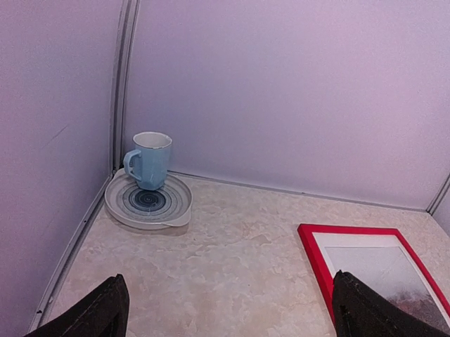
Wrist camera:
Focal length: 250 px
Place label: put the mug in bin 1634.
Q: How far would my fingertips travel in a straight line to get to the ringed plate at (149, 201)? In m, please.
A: 0.431 meters
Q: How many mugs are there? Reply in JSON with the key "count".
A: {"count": 1}
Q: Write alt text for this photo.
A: A light blue mug stands on a round ringed plate in a corner, with a red-framed picture lying to the right.
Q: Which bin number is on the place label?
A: Bin 1634
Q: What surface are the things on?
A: A pale, marbled tabletop
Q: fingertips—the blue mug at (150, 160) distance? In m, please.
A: 0.413 meters
